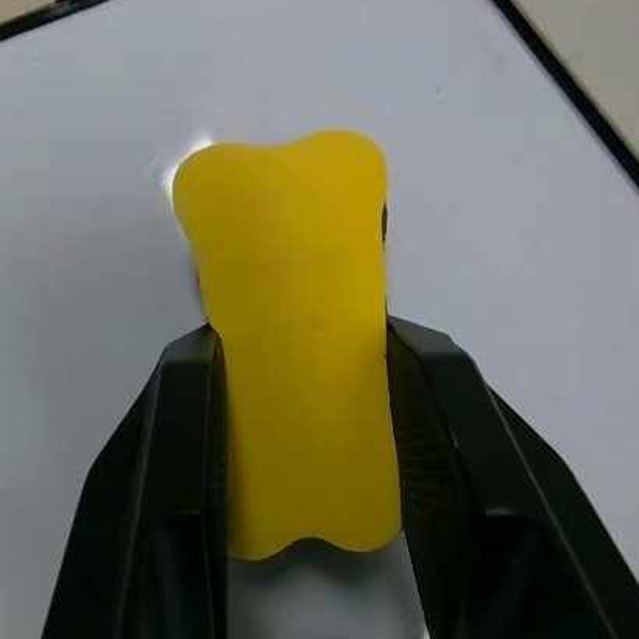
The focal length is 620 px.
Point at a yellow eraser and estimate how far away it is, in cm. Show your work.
Location: (282, 220)
Edge pixels: (277, 147), (305, 536)
Apparent span = sqrt((305 - 277)**2 + (536 - 147)**2) = 390 px
Physical span ~ 6.0 cm
Depth = focal length * physical span / apparent span = 620 * 6.0 / 390 = 9.5 cm
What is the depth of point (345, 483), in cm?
8.9
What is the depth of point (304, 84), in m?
0.144
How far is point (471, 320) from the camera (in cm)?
12.5
